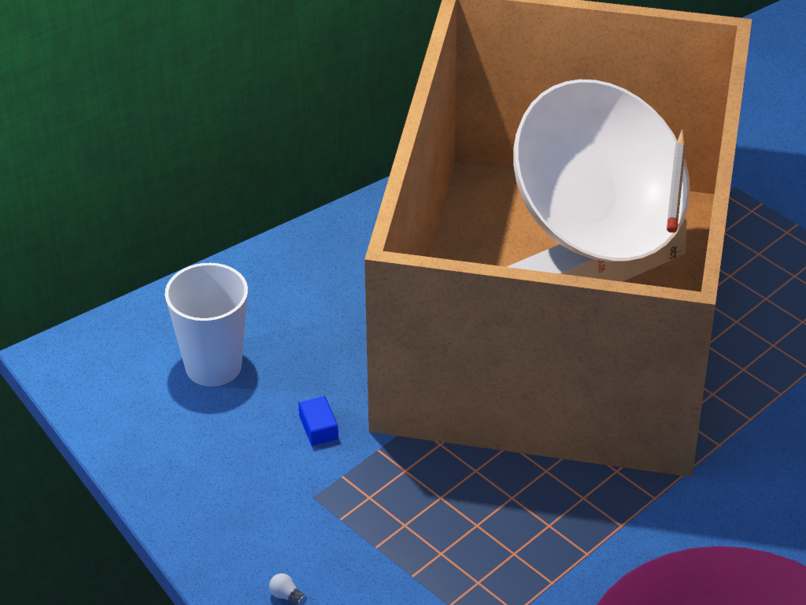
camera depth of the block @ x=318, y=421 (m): 2.00
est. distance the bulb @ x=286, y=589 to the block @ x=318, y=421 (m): 0.19
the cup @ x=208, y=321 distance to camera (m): 1.98
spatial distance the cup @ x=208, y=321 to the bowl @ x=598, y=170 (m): 0.40
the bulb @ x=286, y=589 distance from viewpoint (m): 1.86
